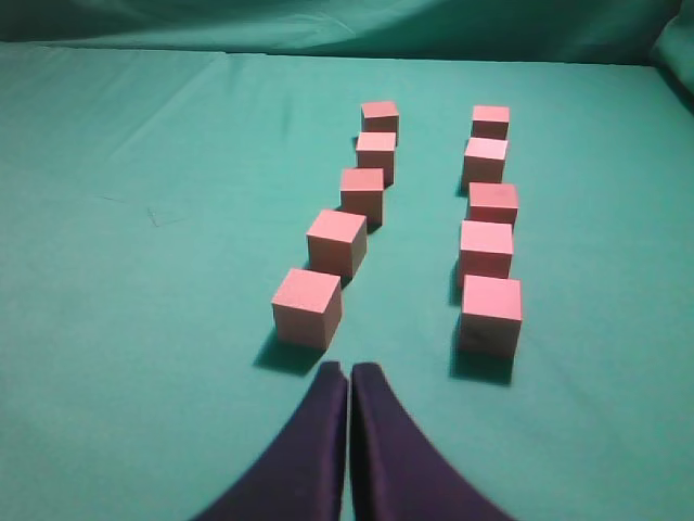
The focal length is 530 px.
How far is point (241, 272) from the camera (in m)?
0.342
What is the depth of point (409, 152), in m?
0.465
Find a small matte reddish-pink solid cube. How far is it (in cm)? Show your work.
Location: (492, 201)
Edge pixels: (469, 202), (518, 205)
Size in the image = sqrt((518 - 469)^2 + (205 - 202)^2) = 49 px
True size: about 3.1 cm
Depth = focal length * true size / size in the image = 530 * 3.1 / 49 = 33.5 cm
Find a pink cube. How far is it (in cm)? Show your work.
Location: (336, 236)
Edge pixels: (307, 237), (366, 248)
Size in the image = sqrt((366 - 307)^2 + (248 - 237)^2) = 60 px
True size: about 4.1 cm
Depth = focal length * true size / size in the image = 530 * 4.1 / 60 = 36.2 cm
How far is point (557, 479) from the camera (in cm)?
22.9
